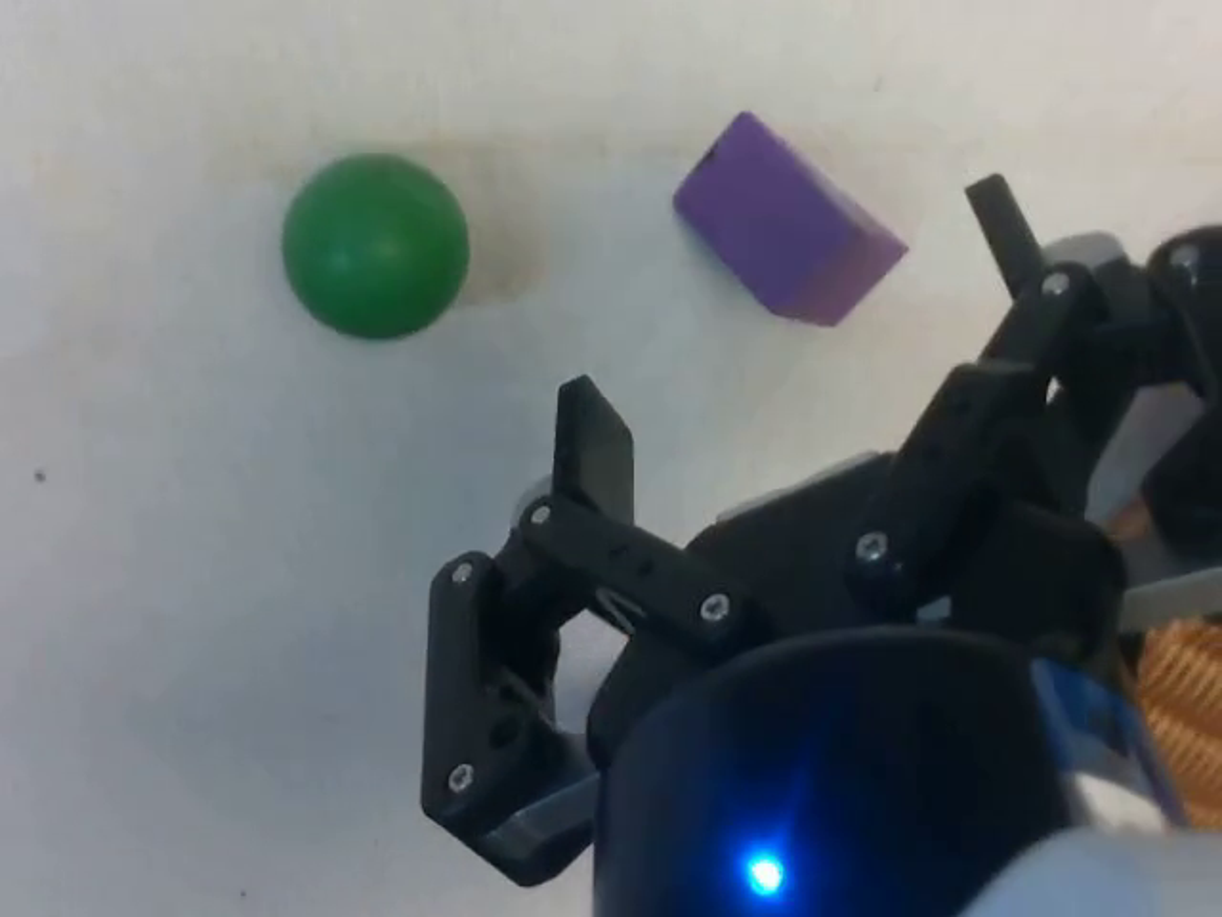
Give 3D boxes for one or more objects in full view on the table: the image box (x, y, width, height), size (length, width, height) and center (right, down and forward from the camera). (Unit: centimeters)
- green ball: [283, 155, 187, 183]; [4.0, 3.7, 4.1]; [-5.5, -5.4, 28.0] cm
- purple block: [674, 113, 233, 212]; [5.3, 3.0, 3.3]; [4.5, -5.5, 28.6] cm

